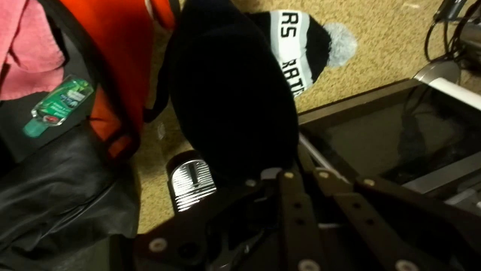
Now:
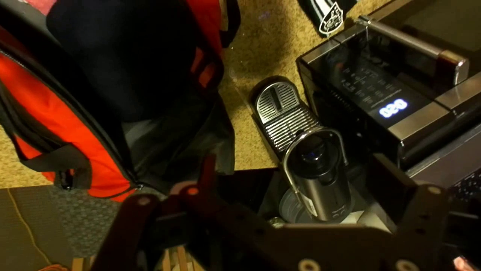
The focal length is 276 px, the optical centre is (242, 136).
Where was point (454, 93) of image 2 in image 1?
hidden
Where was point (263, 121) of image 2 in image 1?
[177, 191]
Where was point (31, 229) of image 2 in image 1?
out of view
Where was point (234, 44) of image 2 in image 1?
[162, 113]
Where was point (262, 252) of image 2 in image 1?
on the gripper
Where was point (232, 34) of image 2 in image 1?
[156, 113]
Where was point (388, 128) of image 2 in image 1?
hidden
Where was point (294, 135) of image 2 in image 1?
hidden
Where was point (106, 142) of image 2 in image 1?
out of view
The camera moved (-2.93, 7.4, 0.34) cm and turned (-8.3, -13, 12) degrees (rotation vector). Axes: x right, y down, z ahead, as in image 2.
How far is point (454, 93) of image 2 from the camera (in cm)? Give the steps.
Match in image 1: hidden, so can't triangulate
Depth by eye ~ 37.8 cm
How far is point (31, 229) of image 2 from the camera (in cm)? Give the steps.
Match in image 1: out of view, so can't triangulate
Depth by eye ~ 164.8 cm
